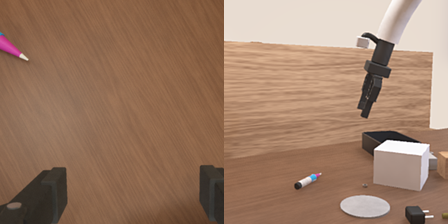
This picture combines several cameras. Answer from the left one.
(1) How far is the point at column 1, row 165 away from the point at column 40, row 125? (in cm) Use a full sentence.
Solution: In the real scene, the point at column 1, row 165 and the point at column 40, row 125 are separated by 4.7 cm, point to point.
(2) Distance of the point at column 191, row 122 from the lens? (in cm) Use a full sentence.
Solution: The picture puts the point at column 191, row 122 at a depth of 31.1 cm.
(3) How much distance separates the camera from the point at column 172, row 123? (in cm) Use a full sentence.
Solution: Measured from the camera, the point at column 172, row 123 is 30.9 cm away.
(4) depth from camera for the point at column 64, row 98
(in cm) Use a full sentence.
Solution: In camera coordinates, the point at column 64, row 98 has a depth of 30.4 cm.
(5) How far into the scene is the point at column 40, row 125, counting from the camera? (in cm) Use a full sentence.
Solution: Relative to the camera, the point at column 40, row 125 sits at a depth of 29.8 cm.
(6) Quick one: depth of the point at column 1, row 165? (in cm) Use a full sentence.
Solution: Relative to the camera, the point at column 1, row 165 sits at a depth of 29.0 cm.
